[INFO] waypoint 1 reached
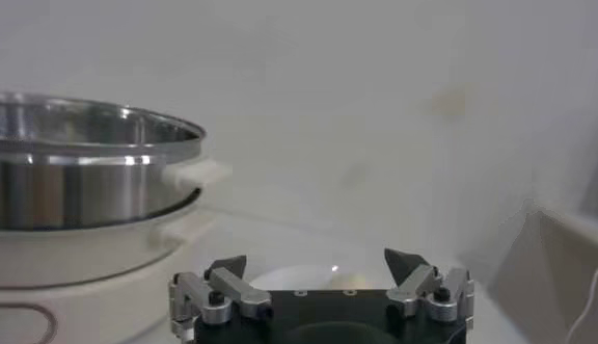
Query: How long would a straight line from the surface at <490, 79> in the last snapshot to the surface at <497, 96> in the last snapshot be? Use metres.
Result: about 0.037 m
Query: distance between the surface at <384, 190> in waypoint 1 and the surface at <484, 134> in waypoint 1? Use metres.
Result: about 0.223 m
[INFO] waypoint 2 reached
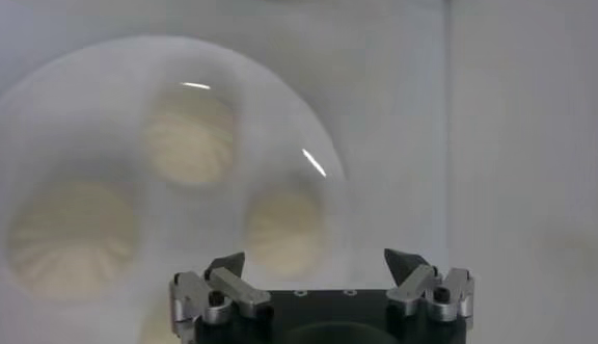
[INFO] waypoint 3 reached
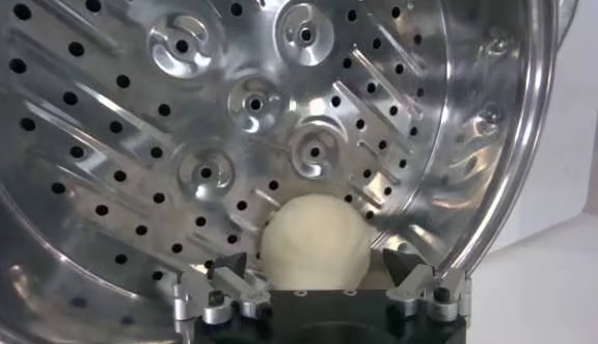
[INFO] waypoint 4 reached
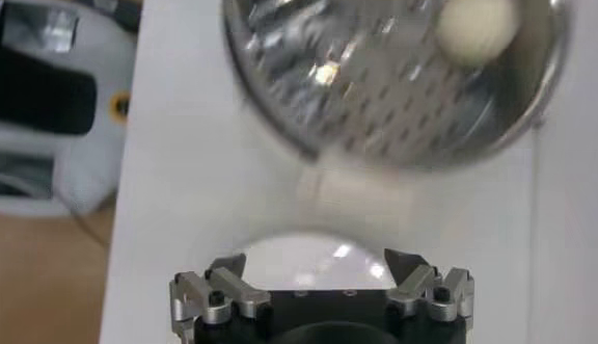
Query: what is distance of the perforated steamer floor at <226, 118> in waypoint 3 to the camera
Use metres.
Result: about 0.206 m
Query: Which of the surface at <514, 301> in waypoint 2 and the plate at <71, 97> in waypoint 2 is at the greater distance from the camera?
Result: the surface at <514, 301> in waypoint 2
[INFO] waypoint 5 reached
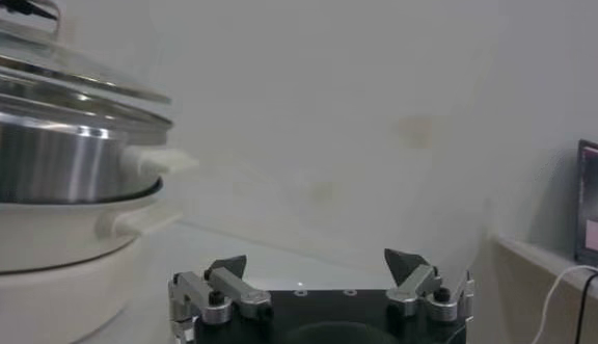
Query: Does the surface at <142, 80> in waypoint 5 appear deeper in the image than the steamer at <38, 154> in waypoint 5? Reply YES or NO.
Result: YES
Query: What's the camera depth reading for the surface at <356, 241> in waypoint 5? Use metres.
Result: about 0.724 m
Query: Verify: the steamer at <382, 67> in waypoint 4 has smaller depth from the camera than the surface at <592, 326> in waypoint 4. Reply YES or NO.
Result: YES
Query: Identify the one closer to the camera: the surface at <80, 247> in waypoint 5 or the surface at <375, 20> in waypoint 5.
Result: the surface at <80, 247> in waypoint 5
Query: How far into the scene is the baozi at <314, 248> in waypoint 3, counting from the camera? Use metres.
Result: about 0.226 m
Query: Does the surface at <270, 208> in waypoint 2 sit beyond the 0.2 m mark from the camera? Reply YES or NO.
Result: YES
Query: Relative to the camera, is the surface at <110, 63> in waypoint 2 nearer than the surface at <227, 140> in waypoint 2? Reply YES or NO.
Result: YES
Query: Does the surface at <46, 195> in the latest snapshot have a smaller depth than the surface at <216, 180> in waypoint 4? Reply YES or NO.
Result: YES
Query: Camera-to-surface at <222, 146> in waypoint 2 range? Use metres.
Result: about 0.303 m
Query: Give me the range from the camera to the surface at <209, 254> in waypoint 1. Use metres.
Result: about 0.578 m
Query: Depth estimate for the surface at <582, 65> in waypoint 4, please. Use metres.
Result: about 0.540 m
